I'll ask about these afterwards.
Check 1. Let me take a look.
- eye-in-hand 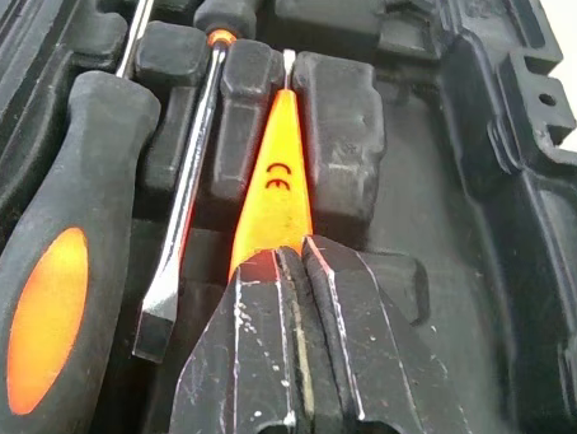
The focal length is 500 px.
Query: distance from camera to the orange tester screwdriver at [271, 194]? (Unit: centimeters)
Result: 11.3
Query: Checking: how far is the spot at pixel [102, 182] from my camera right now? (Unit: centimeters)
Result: 9.7
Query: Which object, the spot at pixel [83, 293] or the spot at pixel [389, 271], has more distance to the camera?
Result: spot at pixel [389, 271]
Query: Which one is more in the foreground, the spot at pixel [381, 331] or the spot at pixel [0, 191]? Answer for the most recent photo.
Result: spot at pixel [381, 331]
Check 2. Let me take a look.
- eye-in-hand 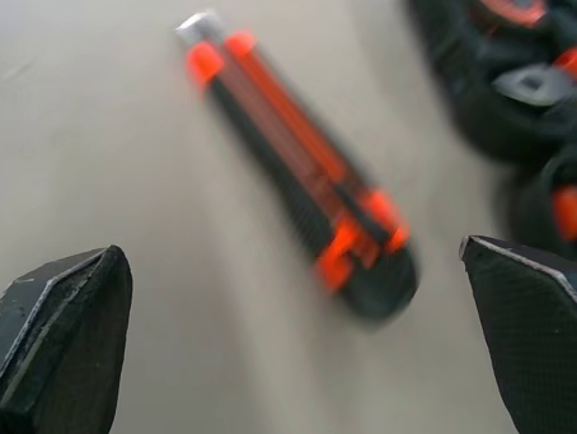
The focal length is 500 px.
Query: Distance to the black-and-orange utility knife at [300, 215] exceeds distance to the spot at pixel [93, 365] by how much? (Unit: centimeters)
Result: 11.3
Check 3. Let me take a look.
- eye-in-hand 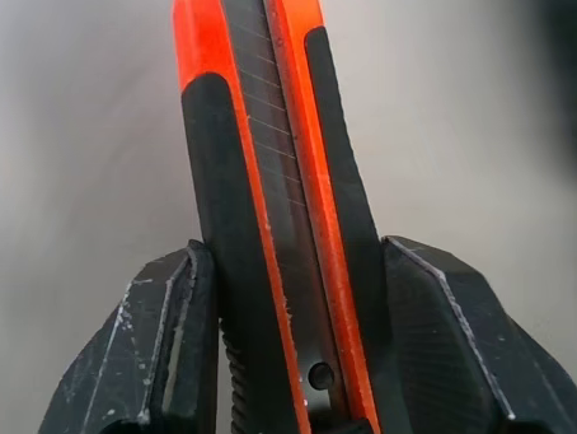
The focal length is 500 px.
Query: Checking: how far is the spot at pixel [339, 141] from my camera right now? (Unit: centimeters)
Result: 10.3
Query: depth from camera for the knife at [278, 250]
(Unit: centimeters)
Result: 9.9
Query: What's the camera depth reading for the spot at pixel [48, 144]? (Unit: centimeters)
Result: 11.0
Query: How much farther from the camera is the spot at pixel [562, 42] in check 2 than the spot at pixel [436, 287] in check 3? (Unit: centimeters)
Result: 18.8
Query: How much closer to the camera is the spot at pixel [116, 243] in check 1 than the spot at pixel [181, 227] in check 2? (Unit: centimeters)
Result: 7.7
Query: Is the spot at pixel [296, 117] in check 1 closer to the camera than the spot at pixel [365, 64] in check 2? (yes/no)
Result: yes
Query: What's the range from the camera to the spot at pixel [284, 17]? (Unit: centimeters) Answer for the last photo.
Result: 10.8
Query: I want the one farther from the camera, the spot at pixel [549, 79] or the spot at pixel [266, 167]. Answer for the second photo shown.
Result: spot at pixel [549, 79]
